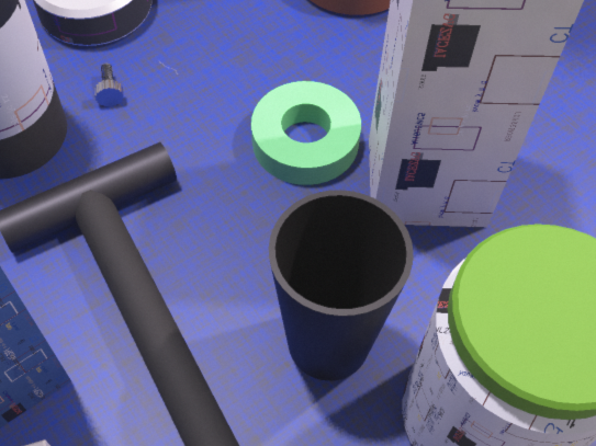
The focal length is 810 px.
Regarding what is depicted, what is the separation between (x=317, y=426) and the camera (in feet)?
1.422

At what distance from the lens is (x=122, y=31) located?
0.568 metres

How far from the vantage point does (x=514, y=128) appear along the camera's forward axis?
0.417 meters

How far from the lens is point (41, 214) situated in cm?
47.0

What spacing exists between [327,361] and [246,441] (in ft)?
0.210

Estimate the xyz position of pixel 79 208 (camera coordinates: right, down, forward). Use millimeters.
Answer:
(-131, -8, 475)

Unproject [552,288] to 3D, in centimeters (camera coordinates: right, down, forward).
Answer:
(10.1, 2.6, 32.8)

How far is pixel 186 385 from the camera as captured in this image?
1.368ft

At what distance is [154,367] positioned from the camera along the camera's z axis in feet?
1.398

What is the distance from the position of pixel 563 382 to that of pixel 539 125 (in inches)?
10.71

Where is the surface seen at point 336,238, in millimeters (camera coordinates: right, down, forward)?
(19, 8, 411)

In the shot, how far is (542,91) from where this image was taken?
392 millimetres

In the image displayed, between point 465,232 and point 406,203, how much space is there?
0.046 m

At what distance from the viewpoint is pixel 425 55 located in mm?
372

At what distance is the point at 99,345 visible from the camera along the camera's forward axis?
45.4 centimetres
